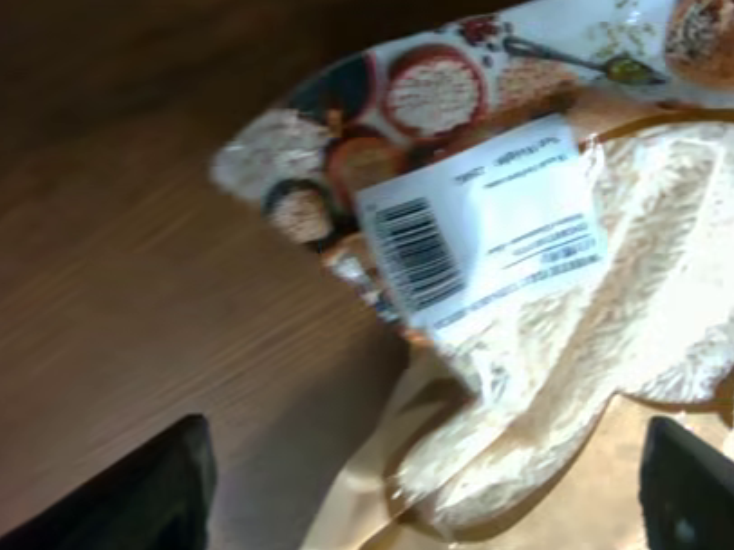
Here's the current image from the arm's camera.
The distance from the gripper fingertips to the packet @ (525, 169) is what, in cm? 5.6 cm
